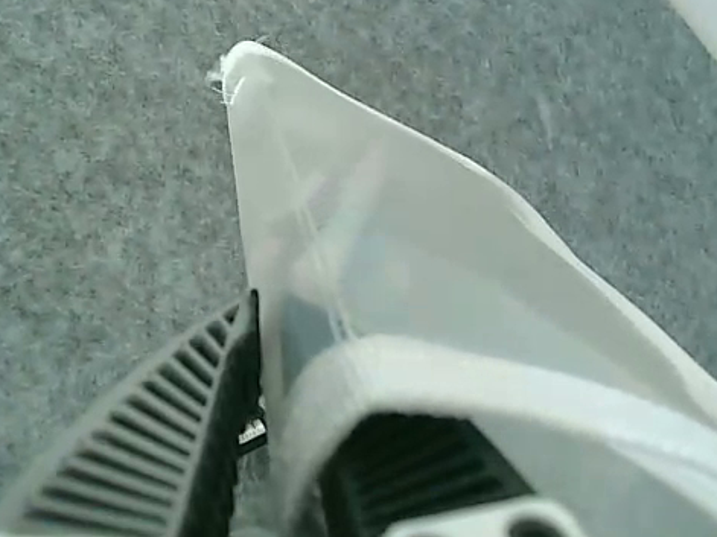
If you measured from the camera, would the spot at pixel <478, 489> or the spot at pixel <669, 203> be closer?
the spot at pixel <478, 489>
Camera-to-spot at pixel <128, 492> range?
approximately 8.5 cm
Please determine whether the spot at pixel <166, 482> is closer to the camera than the spot at pixel <615, 270>. (Y/N)
Y
Report the depth value at the spot at pixel <666, 76>.
approximately 37.8 cm
What is the distance between the spot at pixel <669, 203> and the spot at pixel <653, 207>, measured point to point?
approximately 1.2 cm
Distance from camera to the spot at pixel <653, 207>: does it exceed 20 cm? (Y/N)
Y
Can you measure the spot at pixel <128, 492> to the spot at pixel <666, 76>?
approximately 37.6 cm
How far would I have to move to get from the spot at pixel <478, 489> to the spot at pixel <615, 270> in a straight line?
approximately 28.3 cm
